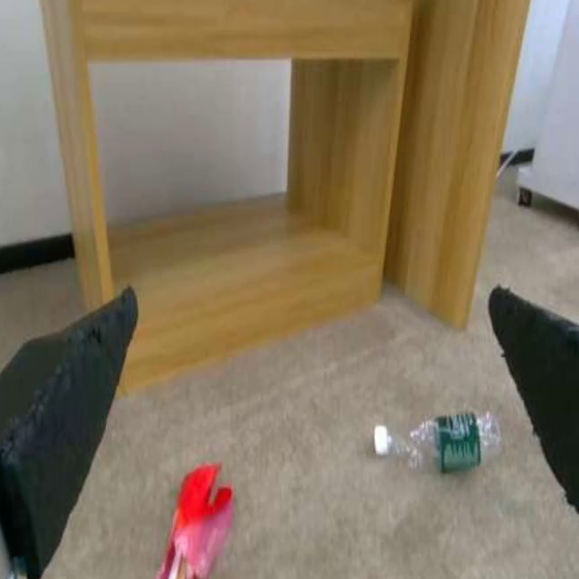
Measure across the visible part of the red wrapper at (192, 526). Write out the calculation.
True size ≈ 6.9 cm
Edges: (173, 522), (228, 536)
Size in pixels = sqrt((228 - 173)^2 + (536 - 522)^2) = 57 px
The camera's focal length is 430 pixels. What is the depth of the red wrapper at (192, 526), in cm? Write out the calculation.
Depth = focal length * true size / size in pixels = 430 * 6.9 / 57 = 52.1 cm
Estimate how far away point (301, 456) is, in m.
0.632
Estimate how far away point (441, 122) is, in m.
0.835
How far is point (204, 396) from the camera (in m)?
0.723
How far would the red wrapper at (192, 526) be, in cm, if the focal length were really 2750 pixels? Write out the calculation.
Depth = focal length * true size / size in pixels = 2750 * 6.9 / 57 = 332.9 cm
